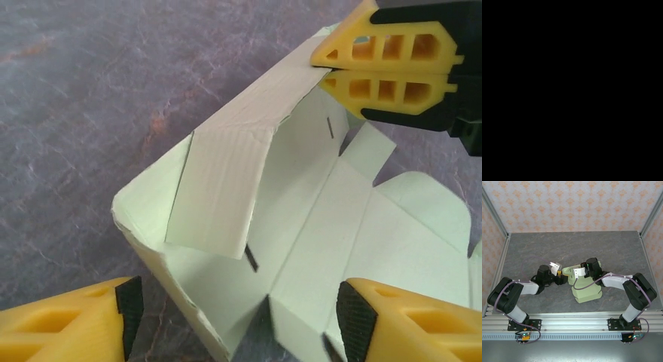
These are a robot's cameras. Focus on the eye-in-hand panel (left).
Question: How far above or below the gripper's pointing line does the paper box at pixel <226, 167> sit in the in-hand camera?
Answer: 30 mm up.

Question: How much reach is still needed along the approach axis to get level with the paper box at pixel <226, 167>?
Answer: 30 mm or so.

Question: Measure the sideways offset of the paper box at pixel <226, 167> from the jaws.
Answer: Roughly 5 mm left.

